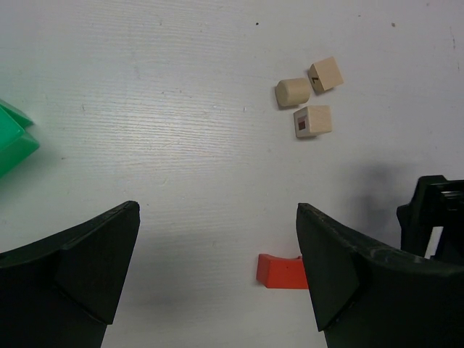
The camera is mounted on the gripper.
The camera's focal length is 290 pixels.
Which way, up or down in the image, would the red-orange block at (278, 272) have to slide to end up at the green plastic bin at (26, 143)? Up
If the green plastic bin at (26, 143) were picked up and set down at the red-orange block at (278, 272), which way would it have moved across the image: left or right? Right
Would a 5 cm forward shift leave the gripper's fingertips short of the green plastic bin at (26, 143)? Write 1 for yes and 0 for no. 1
